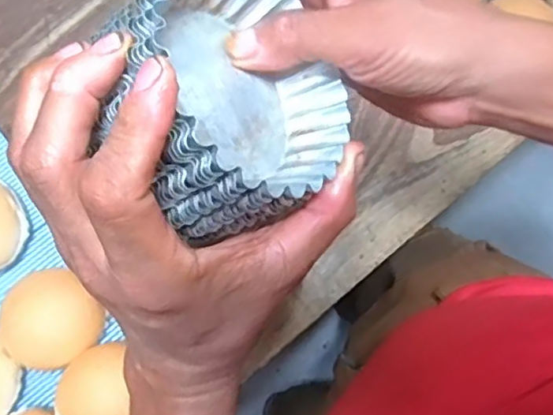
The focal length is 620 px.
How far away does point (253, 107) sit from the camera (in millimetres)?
269

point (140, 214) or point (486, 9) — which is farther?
point (486, 9)

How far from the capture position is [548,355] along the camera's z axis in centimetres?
30.8

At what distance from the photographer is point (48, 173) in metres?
0.202

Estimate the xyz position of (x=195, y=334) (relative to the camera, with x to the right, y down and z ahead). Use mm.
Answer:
(-32, 49, 244)

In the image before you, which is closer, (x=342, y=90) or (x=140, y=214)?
(x=140, y=214)

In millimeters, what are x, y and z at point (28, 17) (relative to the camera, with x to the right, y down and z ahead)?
(-267, -204, 657)

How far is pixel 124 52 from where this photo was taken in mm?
208

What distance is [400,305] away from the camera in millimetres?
609

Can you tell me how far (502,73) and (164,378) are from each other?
0.193 metres

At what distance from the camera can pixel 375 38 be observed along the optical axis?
244 millimetres

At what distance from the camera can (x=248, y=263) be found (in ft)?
0.798

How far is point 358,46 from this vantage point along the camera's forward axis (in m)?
0.245

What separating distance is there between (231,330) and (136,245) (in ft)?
0.228

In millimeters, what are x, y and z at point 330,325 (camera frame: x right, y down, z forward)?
(115, 247, 1314)

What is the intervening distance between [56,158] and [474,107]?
0.178 metres

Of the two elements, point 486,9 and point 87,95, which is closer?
point 87,95

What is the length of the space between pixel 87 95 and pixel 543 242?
135.6 cm

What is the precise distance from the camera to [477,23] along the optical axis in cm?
25.3

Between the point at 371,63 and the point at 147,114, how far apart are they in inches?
3.98

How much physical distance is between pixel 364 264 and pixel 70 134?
451 millimetres
